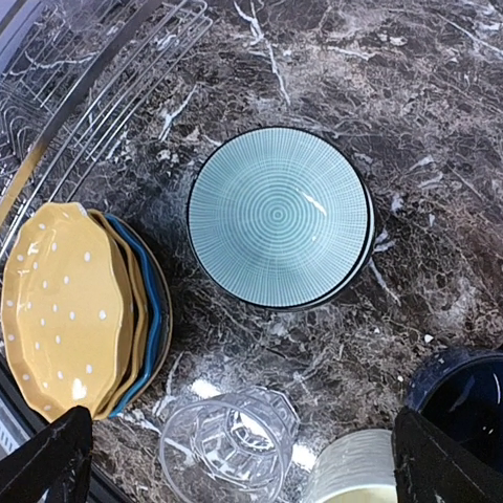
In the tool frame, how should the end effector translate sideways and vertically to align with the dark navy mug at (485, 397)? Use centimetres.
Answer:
To center the dark navy mug at (485, 397) on the tool axis, the gripper moves 18.1 cm right and 10.1 cm down.
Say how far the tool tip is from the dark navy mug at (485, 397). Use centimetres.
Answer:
About 22.3 cm straight-line.
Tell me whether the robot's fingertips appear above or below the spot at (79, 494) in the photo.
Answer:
The robot's fingertips appear above the spot at (79, 494) in the photo.
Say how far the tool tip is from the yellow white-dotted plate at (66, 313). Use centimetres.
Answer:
About 23.8 cm straight-line.
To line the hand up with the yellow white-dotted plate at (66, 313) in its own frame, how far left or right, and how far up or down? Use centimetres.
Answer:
Move the gripper 15.1 cm left and 8.0 cm down.
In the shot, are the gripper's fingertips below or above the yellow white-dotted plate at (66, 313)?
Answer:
In the shot, the gripper's fingertips are below the yellow white-dotted plate at (66, 313).
